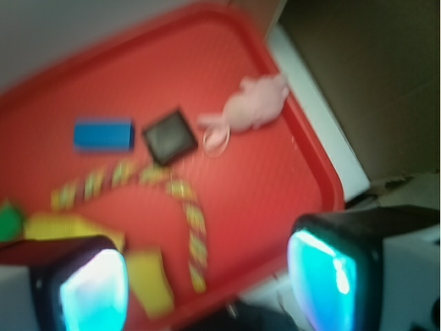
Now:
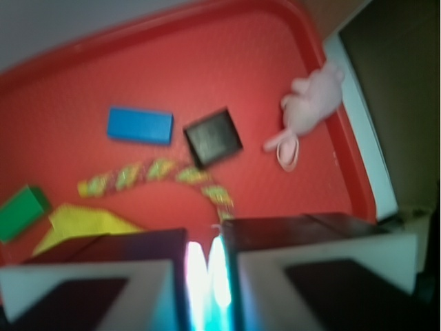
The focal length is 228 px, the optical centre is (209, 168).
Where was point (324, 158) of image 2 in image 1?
[283, 144]
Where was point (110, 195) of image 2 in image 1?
[80, 201]
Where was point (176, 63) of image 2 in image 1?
[133, 76]
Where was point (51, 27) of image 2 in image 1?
[24, 61]
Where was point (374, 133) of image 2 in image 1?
[331, 114]
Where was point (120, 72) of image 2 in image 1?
[84, 90]
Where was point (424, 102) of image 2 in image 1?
[365, 71]
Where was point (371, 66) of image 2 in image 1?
[314, 51]
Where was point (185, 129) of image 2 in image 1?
[144, 132]
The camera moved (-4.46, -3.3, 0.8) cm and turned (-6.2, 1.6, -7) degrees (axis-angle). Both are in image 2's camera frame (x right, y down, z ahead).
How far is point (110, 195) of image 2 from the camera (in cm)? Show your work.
Same point in image 1: (80, 201)
Lens distortion: small
Without the rotation = (80, 201) rotated by (6.2, -1.6, 7) degrees = (71, 160)
Parallax in x = 71 − 110 = -39 px
Pixels from centre = 71 − 209 = -138 px
Depth = (focal length × move right − pixels from centre × move ahead) / parallax = (228 × (-4.46) − (-138) × 0.8) / (-39) = (-1016.88 − (-110.4)) / (-39) = -906.48 / (-39) = 23.2 cm
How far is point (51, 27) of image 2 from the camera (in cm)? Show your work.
Same point in image 1: (24, 61)
Lens distortion: too large to triangulate
Depth ≈ 21.9 cm
